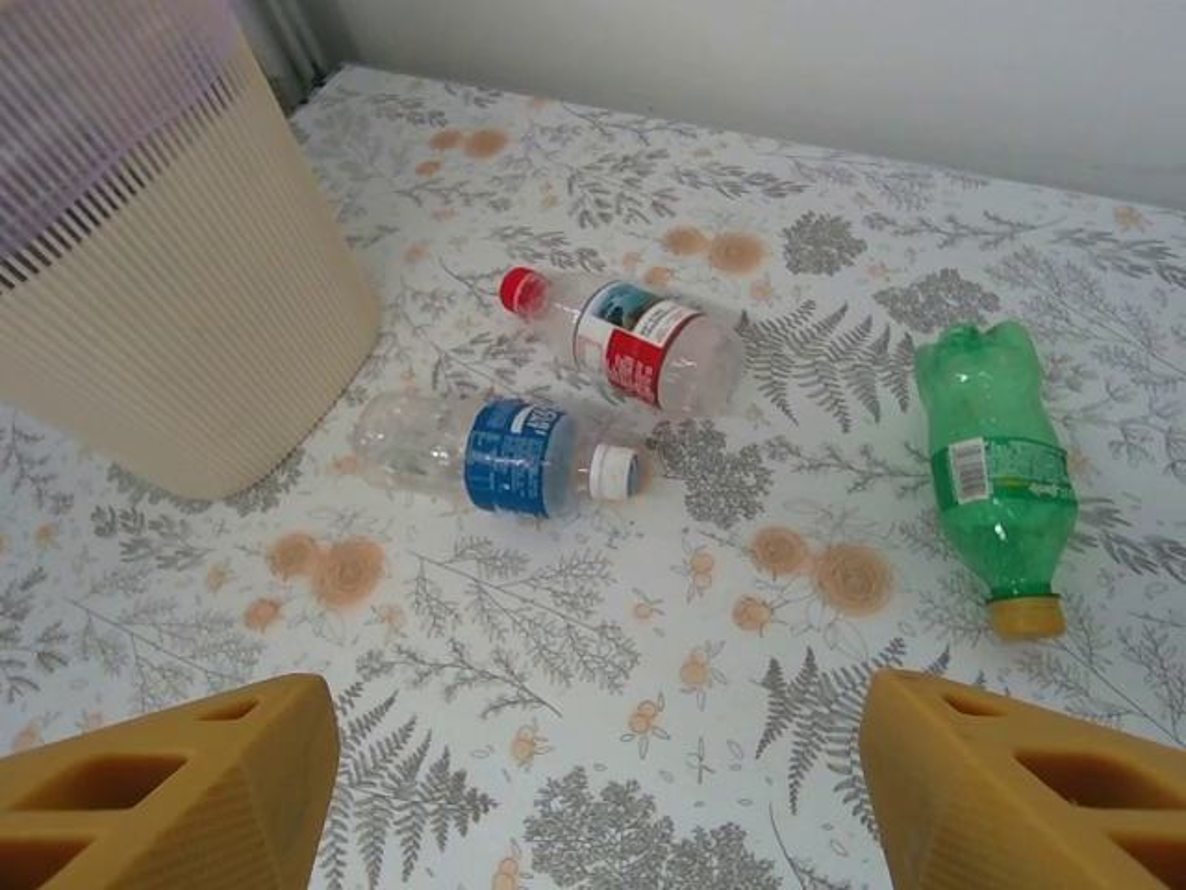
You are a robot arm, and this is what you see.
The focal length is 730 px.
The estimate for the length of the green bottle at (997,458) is 16 cm.
